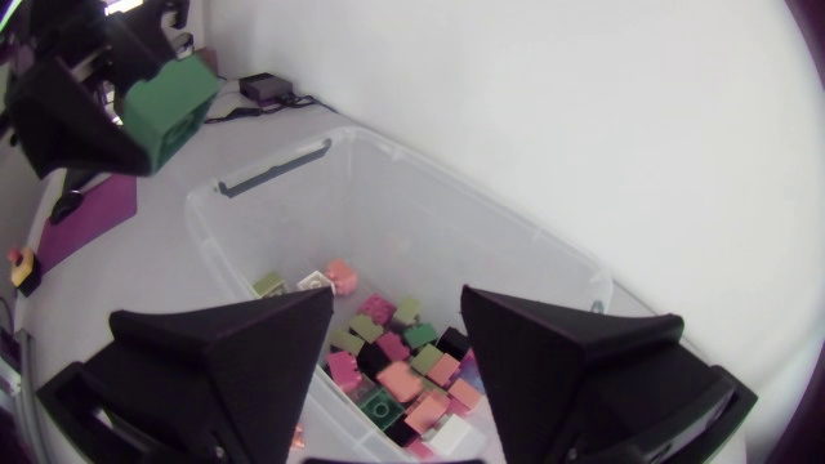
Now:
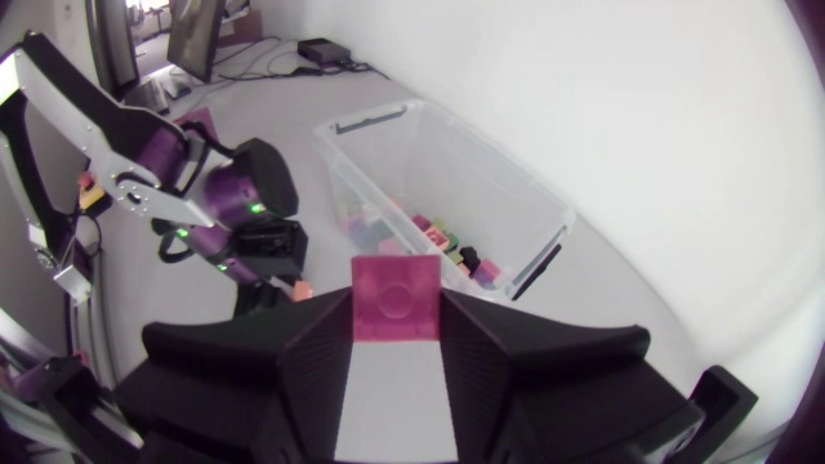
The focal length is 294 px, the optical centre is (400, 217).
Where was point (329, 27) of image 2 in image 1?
[271, 59]
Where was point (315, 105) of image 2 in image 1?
[244, 151]
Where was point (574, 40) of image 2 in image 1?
[555, 25]
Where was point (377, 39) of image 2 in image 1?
[319, 66]
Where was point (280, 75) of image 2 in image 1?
[214, 119]
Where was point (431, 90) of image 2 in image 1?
[382, 119]
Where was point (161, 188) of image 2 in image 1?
moved
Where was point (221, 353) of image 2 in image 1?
on the gripper
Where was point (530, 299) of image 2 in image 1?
hidden
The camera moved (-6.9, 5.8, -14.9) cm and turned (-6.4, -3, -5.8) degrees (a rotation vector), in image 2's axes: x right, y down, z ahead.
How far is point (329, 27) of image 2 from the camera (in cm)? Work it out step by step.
In image 1: (271, 59)
Lens distortion: too large to triangulate
Depth: about 103.9 cm
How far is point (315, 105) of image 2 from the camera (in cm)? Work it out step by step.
In image 1: (244, 151)
Lens distortion: too large to triangulate
Depth: about 71.9 cm
